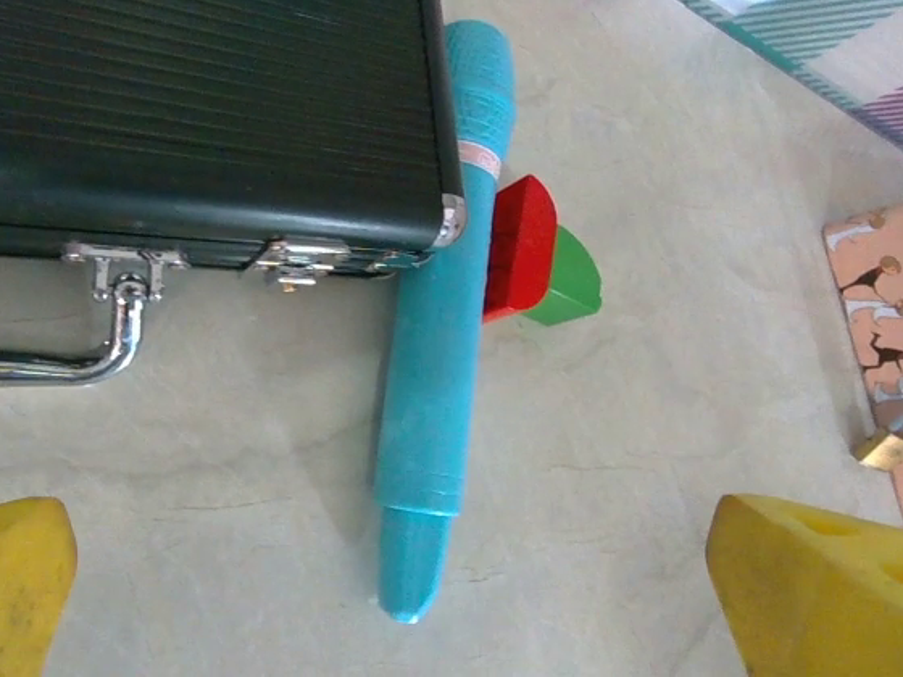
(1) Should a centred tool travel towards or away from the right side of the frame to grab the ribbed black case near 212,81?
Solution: Away from.
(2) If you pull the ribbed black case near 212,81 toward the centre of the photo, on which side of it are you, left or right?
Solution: Right.
